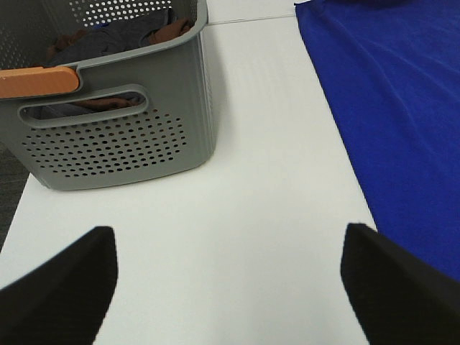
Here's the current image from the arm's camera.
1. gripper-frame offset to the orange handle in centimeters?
About 15.9 centimetres left, 2.5 centimetres up and 20.5 centimetres forward.
